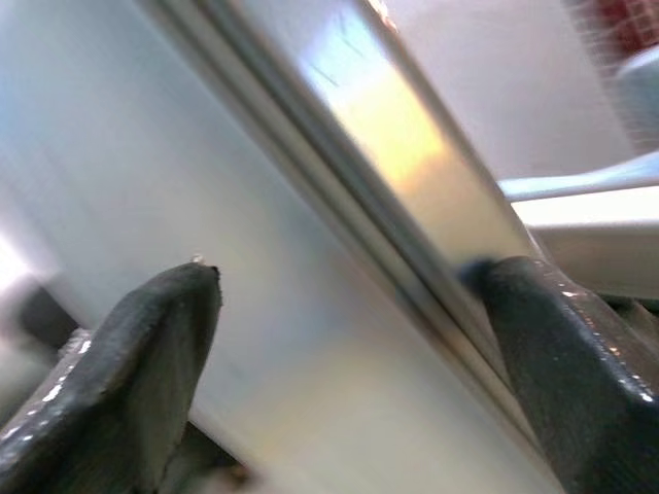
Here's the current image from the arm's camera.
Measured in 3D, the distance from pixel x=481, y=340 to pixel x=402, y=127 is 5.4 cm.
Measured in 3D, the distance from pixel x=508, y=232 to pixel x=338, y=82 is 5.1 cm.
Measured in 3D, the distance from pixel x=431, y=257 to pixel x=492, y=323 is 2.1 cm.
The distance between the lens and pixel x=481, y=340 is 10.0 cm.
The image puts pixel x=338, y=82 at a depth of 8.5 cm.
